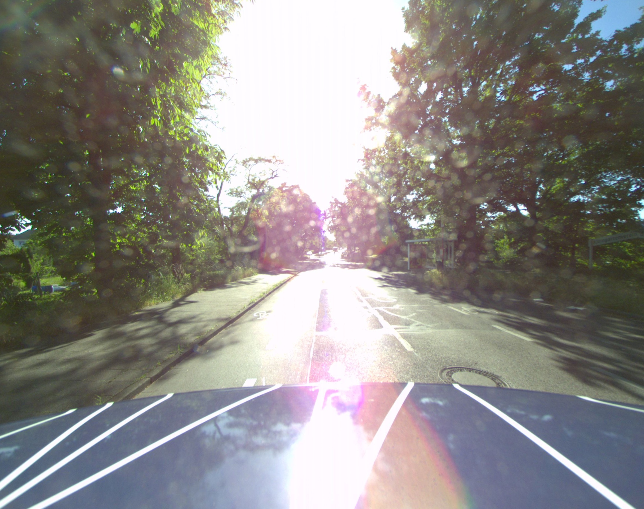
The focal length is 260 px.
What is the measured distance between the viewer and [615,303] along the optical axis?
678cm

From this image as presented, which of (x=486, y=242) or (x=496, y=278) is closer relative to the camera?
(x=496, y=278)

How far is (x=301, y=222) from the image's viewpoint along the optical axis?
40917 millimetres

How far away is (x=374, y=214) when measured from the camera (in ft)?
81.1

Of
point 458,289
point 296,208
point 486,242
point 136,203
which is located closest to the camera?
point 136,203

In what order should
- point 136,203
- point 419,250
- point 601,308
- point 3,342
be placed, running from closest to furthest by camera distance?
point 3,342, point 601,308, point 136,203, point 419,250

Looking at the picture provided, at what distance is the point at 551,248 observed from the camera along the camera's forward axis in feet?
59.9

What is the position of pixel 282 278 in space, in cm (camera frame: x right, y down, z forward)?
(-253, 155, 1656)

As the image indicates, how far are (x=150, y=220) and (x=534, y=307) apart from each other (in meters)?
14.1

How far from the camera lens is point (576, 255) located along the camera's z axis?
791 inches

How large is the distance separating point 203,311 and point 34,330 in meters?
3.20

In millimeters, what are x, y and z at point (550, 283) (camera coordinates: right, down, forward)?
(8362, 1057, 9251)

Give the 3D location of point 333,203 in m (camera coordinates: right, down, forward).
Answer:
(2.24, -9.39, 47.10)

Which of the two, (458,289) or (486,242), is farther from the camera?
(486,242)

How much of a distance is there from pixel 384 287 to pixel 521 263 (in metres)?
14.7

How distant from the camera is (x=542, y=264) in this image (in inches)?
790

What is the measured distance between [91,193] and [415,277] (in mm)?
16042

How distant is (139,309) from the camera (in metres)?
7.06

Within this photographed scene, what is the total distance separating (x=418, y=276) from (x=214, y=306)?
13471 millimetres

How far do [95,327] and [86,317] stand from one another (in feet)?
0.92

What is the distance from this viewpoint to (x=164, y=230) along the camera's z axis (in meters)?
9.68

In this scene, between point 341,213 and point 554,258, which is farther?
point 341,213

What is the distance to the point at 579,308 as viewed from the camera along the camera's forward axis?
275 inches
